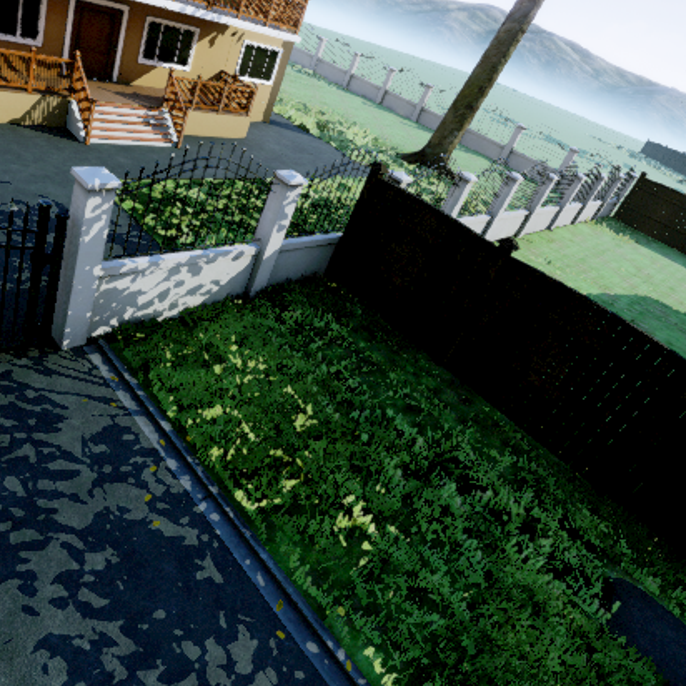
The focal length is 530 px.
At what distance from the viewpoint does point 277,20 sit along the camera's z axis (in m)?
15.6

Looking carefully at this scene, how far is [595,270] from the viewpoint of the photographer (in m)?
19.1

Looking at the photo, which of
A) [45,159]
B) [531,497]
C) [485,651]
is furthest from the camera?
[45,159]

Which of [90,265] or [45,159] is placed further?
[45,159]

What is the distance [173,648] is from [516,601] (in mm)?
3856

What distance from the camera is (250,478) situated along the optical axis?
6643mm

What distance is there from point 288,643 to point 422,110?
3311 cm

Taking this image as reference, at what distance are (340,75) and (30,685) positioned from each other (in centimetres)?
3818

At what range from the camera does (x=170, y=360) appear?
7.43 m

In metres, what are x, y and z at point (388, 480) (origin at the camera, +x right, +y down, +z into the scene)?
(0.55, 1.78, 7.60)

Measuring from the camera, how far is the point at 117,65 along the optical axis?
47.8 feet

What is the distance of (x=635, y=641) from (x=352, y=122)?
79.4ft

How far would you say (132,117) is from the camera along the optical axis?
1359cm

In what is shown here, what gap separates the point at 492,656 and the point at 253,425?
137 inches

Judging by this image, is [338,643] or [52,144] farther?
[52,144]

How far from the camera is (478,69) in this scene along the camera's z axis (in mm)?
21486

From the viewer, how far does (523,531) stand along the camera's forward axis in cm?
782

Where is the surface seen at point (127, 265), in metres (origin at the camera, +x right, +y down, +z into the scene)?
(-2.97, -1.07, 6.91)

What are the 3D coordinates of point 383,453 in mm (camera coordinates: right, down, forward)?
(483, 1417, 7493)

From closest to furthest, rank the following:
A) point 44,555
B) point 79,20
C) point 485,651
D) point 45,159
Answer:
point 44,555, point 485,651, point 45,159, point 79,20

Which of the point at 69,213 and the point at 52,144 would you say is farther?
the point at 52,144

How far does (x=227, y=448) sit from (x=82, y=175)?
12.2ft

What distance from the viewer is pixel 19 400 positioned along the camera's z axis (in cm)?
597
